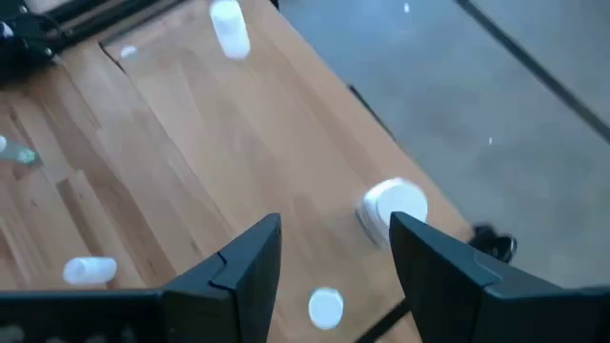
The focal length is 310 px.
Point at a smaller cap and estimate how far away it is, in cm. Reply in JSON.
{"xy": [325, 300], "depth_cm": 23.6}
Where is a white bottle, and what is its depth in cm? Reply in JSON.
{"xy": [225, 23], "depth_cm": 32.3}
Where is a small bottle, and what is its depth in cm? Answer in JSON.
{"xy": [88, 271], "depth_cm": 38.1}
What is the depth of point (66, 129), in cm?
49.5
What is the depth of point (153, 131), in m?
0.498
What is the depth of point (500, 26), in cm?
161.0
